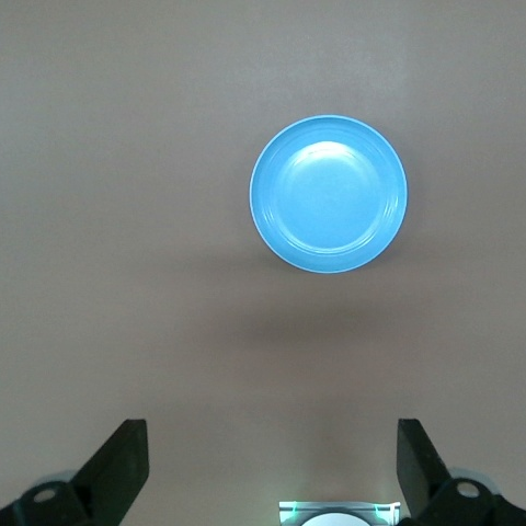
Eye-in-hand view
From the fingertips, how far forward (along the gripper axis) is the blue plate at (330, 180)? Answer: ~15.5 in
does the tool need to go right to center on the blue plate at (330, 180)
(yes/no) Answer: yes
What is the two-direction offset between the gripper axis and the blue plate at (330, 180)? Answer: 1.9 in to the right; 5.5 in up
